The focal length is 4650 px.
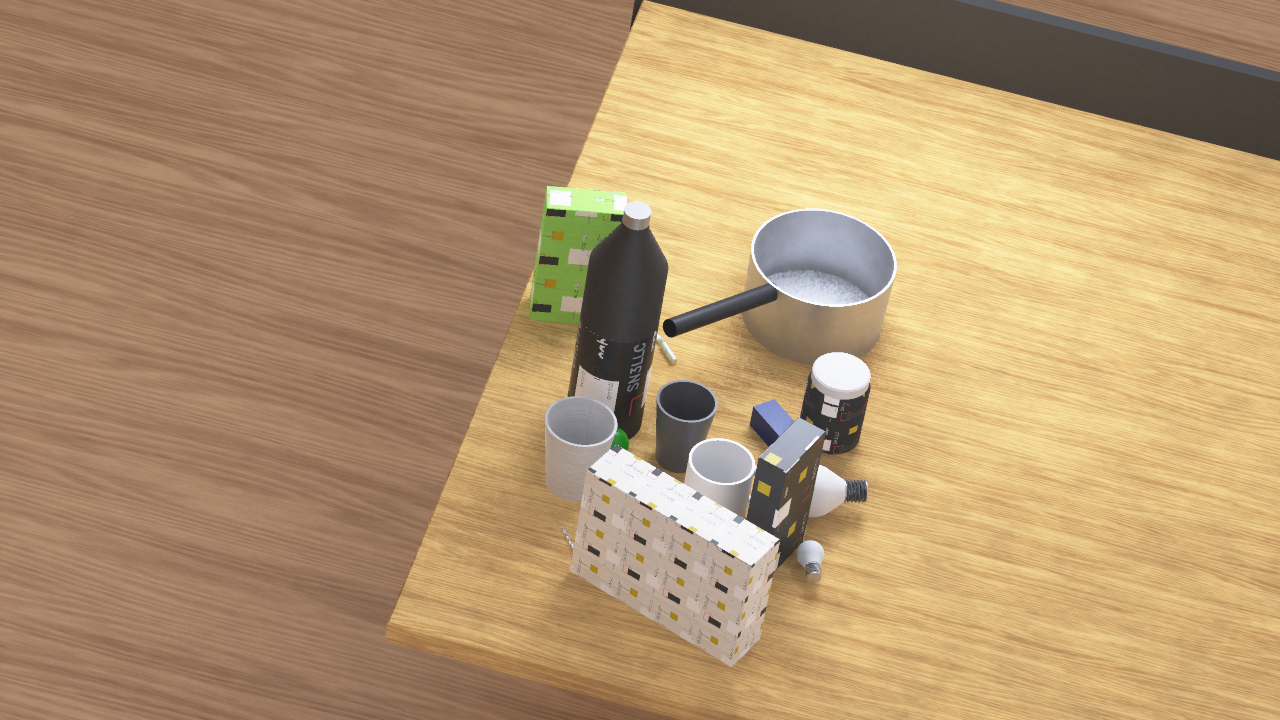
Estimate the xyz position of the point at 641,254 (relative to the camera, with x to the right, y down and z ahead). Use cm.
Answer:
(0.2, -11.5, 506.6)

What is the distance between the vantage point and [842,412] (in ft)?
17.102

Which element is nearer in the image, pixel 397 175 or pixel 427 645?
pixel 427 645

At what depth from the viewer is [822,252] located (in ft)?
17.946

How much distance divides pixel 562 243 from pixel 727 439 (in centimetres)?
32.1

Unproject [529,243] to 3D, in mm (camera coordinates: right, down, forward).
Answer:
(-162, -170, 6806)

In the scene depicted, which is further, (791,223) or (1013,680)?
(791,223)

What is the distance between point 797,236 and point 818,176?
0.632ft

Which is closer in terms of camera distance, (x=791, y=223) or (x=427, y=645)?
(x=427, y=645)

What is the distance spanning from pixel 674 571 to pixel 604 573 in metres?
0.103

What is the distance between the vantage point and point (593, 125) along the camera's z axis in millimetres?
5641

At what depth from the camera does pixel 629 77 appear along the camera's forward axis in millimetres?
5718

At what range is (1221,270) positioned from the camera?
5.589m

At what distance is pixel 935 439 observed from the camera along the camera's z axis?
17.405ft

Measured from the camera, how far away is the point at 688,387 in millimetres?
5196

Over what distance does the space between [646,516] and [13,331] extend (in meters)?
1.820

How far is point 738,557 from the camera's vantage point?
16.083 feet
